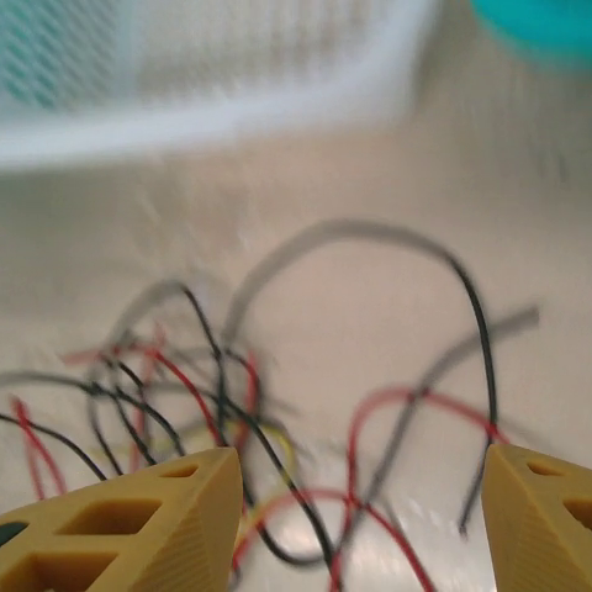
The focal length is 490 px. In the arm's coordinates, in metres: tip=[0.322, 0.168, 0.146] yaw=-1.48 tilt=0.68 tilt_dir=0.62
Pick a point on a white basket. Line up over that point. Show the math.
White basket: pixel (78, 80)
Going straight down, the gripper lands at: (477, 399)
Offset right in the image ≈ -0.220 m
Offset up in the image ≈ 0.177 m
Image right, in the arm's axes = (cos(yaw), sin(yaw)) = (cos(-1.48), sin(-1.48)) = (0.091, -0.996)
Image up, in the arm's axes = (-sin(yaw), cos(yaw)) = (0.996, 0.091)
Move = offset right * image right + offset up * image up = -0.220 * (0.091, -0.996) + 0.177 * (0.996, 0.091) = (0.156, 0.235) m
New position = tip + move = (0.322, 0.168) + (0.156, 0.235) = (0.478, 0.403) m
Length of the move = sqrt(0.156^2 + 0.235^2) = 0.282 m
Lined up before moving (within 0.02 m)? 0.282 >= 0.02, so no
